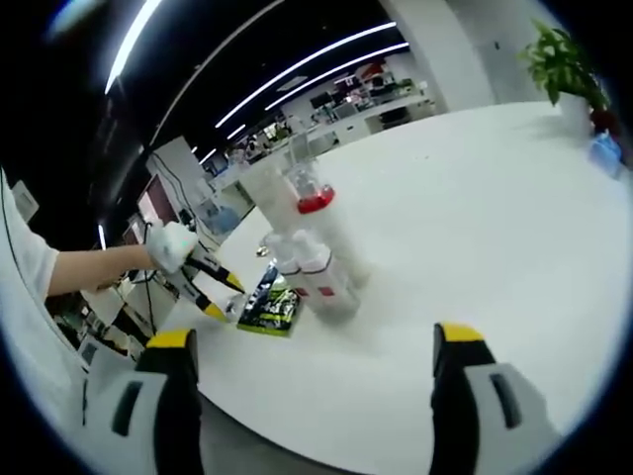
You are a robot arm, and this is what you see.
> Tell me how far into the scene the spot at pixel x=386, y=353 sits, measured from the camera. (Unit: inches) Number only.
6.6
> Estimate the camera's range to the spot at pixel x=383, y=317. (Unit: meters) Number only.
0.204
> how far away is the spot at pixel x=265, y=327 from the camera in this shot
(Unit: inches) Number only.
10.8
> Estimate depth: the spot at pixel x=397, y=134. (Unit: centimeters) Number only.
78.5
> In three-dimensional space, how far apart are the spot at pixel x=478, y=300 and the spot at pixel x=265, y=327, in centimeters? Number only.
27.3
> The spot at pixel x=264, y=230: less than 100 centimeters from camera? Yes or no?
yes
